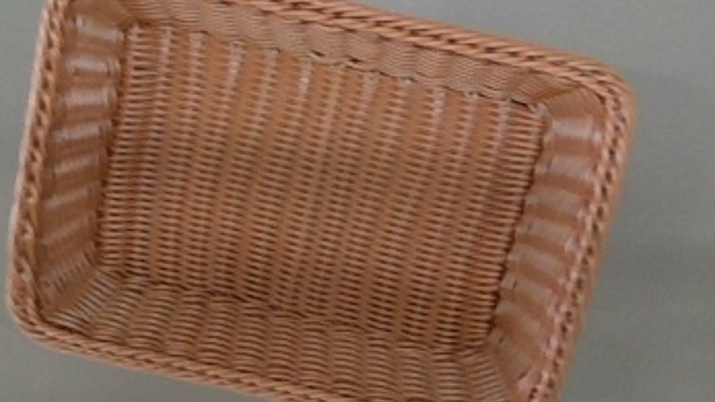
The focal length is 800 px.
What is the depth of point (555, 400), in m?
0.483
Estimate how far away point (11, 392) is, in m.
0.565
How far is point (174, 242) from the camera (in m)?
0.536
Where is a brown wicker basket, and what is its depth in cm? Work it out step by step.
Pixel: (52, 157)
Opposite edges: (25, 134), (597, 267)
Apparent size = sqrt((597 - 25)**2 + (267 - 134)**2) = 587 px
Physical size ~ 34.4 cm
Distance = focal length * physical size / apparent size = 800 * 34.4 / 587 = 46.9 cm
